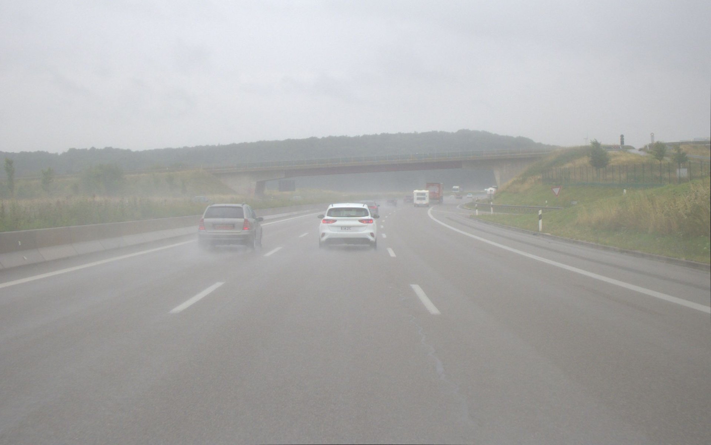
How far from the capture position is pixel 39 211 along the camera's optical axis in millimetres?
32270

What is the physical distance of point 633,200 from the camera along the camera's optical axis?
62.9 metres

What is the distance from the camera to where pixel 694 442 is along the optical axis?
26.7ft

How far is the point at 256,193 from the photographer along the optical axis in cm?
3605

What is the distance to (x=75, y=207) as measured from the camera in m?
35.6

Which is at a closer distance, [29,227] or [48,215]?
[29,227]

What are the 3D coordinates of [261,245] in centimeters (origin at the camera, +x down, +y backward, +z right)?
(77, -3610, -261)

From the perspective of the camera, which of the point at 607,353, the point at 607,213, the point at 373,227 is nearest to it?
the point at 607,353

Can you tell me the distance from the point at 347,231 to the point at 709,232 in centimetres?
1237

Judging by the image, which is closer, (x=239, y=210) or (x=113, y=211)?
(x=239, y=210)

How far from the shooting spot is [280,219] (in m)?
35.9

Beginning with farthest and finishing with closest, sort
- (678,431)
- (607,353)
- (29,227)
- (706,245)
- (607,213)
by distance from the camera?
(607,213) > (706,245) > (29,227) > (607,353) > (678,431)

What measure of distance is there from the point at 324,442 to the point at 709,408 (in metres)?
3.15

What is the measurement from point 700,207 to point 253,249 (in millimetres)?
15421

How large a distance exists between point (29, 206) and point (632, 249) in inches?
724

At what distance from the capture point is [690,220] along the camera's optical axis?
44012 millimetres

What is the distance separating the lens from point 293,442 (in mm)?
7981

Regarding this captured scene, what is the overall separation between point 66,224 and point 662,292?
17.9 metres

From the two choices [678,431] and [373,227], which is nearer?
[678,431]

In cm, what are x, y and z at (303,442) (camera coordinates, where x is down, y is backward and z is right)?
(141, -800, -31)

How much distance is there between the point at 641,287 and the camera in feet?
73.2

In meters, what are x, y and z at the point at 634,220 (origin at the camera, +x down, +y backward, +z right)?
(0.11, -54.49, 12.06)

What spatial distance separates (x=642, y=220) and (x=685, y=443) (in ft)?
149
